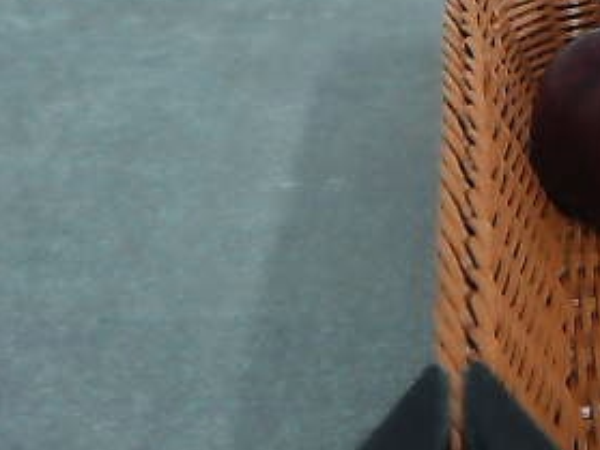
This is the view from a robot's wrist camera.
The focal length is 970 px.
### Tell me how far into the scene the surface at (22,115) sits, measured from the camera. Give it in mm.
Approx. 435 millimeters.

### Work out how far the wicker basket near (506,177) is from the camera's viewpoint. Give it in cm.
Approx. 28.0 centimeters.

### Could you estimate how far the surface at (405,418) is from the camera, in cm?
Approx. 10.7 centimeters.

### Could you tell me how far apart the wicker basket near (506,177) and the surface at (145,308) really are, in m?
Approx. 0.124 meters.

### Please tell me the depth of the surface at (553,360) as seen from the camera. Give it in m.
Approx. 0.262 meters.

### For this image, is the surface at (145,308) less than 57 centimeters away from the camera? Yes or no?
Yes.

